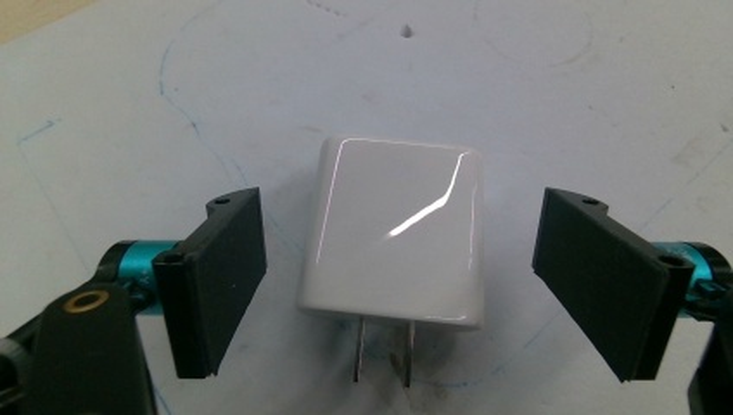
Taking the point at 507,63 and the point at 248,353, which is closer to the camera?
the point at 248,353

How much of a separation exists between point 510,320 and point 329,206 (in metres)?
0.066

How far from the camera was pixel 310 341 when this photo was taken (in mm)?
112

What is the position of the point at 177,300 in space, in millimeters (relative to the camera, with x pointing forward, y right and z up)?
(66, -34, -16)

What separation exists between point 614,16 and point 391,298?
0.161m

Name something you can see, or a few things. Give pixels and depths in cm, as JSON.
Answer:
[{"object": "small white plug adapter", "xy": [393, 230], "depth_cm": 10.0}]

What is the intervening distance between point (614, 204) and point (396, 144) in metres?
0.082

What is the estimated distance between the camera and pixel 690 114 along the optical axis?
14.3 centimetres

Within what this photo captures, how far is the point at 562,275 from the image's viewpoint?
89 millimetres

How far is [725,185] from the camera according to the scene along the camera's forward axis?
0.132 meters

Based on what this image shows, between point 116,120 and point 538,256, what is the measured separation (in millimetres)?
157

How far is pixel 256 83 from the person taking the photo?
146 millimetres

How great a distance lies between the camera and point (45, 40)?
0.153 metres

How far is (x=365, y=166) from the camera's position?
106 mm

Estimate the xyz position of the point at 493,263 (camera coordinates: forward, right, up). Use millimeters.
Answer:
(121, 41, -18)

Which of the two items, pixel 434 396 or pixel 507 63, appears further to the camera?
pixel 507 63

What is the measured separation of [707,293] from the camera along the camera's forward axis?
0.069 m
